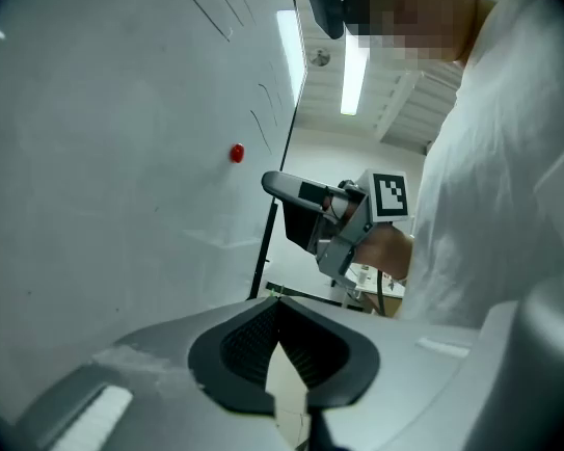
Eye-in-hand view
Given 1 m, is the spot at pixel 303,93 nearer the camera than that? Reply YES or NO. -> NO
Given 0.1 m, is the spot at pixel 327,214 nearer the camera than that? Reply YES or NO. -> NO
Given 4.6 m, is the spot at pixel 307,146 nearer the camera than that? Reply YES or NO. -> YES
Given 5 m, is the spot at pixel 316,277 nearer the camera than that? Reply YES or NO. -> YES
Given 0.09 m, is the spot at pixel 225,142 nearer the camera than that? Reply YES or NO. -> NO
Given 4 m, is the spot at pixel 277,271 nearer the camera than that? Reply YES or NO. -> YES
